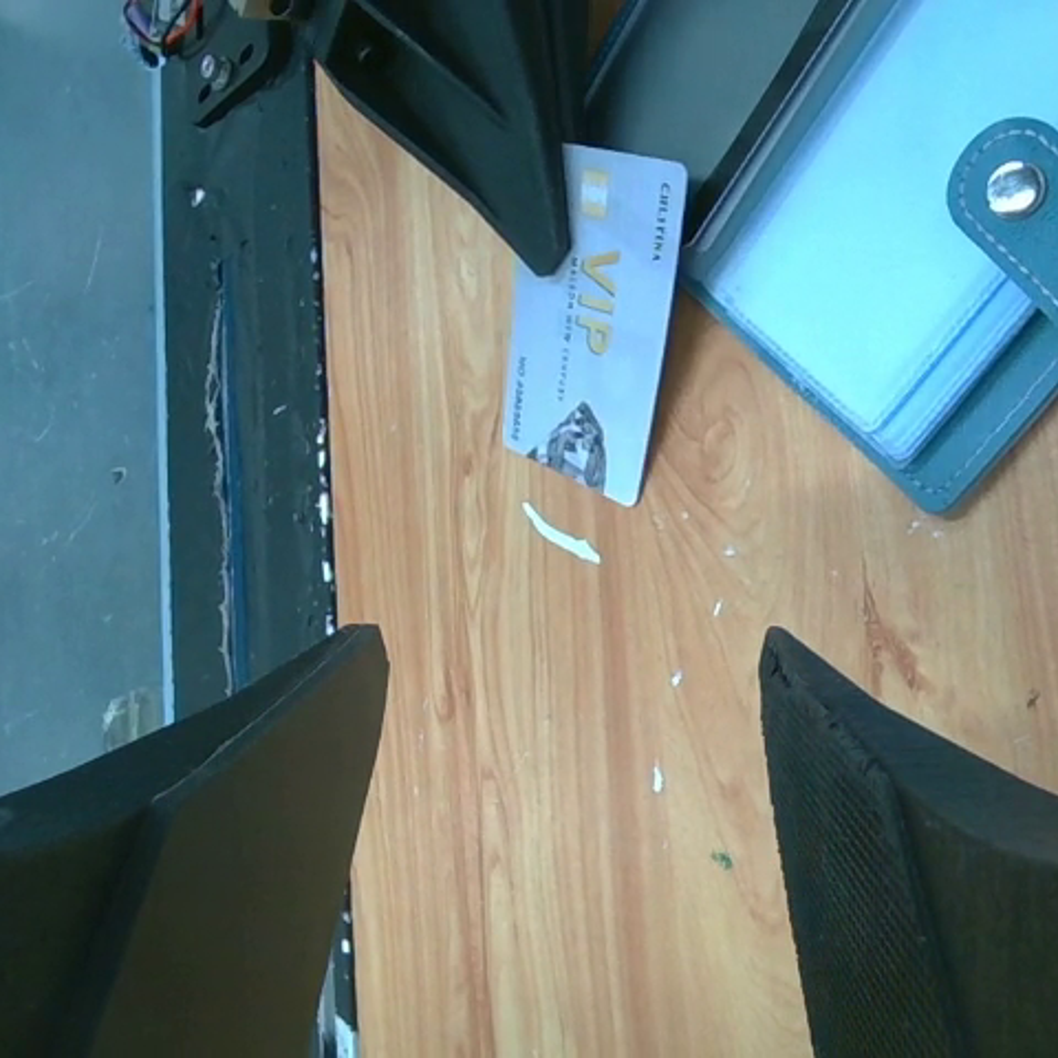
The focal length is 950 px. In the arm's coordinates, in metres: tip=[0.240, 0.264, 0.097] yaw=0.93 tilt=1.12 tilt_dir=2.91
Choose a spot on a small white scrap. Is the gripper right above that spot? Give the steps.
Small white scrap: at (560, 538)
Spot straight below the gripper: (807, 641)
Error right in the picture ≈ -0.075 m
Error up in the picture ≈ 0.027 m
Picture right, in the arm's axes = (cos(yaw), sin(yaw)) = (cos(0.93), sin(0.93)) = (0.598, 0.802)
Picture up, in the arm's axes = (-sin(yaw), cos(yaw)) = (-0.802, 0.598)
Move = error right × picture right + error up × picture up = -0.075 × (0.598, 0.802) + 0.027 × (-0.802, 0.598) = (-0.067, -0.044) m
Target = tip + move = (0.240, 0.264) + (-0.067, -0.044) = (0.173, 0.220) m
Length of the move = √((-0.067)² + (-0.044)²) = 0.080 m
Lined up (within 0.02 m)? 0.080 ≥ 0.02, so no
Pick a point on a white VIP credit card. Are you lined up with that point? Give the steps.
White VIP credit card: at (596, 322)
Spot straight below the gripper: (807, 641)
Error right in the picture ≈ -0.052 m
Error up in the picture ≈ 0.082 m
Picture right, in the arm's axes = (cos(yaw), sin(yaw)) = (cos(0.93), sin(0.93)) = (0.598, 0.802)
Picture up, in the arm's axes = (-sin(yaw), cos(yaw)) = (-0.802, 0.598)
Move = error right × picture right + error up × picture up = -0.052 × (0.598, 0.802) + 0.082 × (-0.802, 0.598) = (-0.097, 0.007) m
Target = tip + move = (0.240, 0.264) + (-0.097, 0.007) = (0.143, 0.271) m
Length of the move = √((-0.097)² + 0.007²) = 0.097 m
Lined up (within 0.02 m)? 0.097 ≥ 0.02, so no
